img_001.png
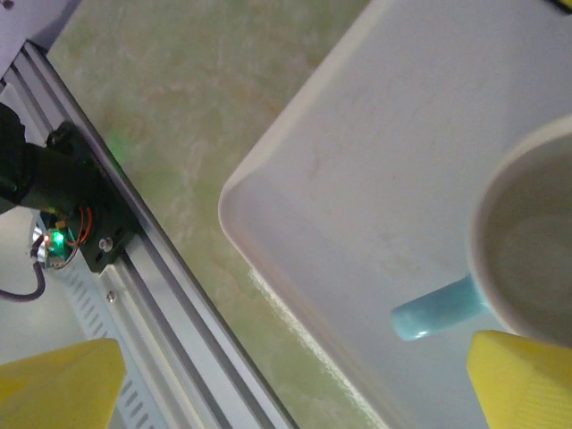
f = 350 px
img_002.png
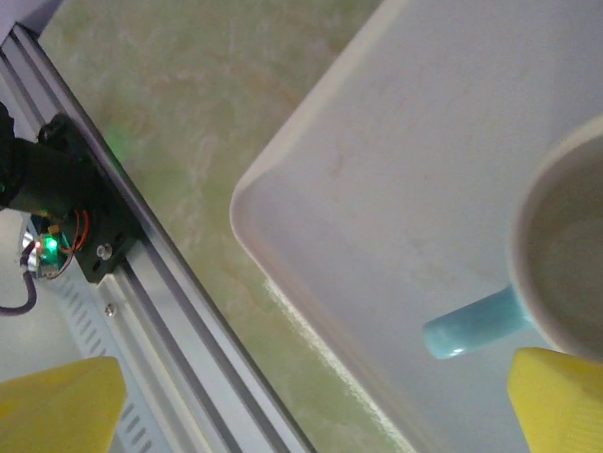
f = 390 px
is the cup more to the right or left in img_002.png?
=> right
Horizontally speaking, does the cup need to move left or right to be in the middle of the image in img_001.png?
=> left
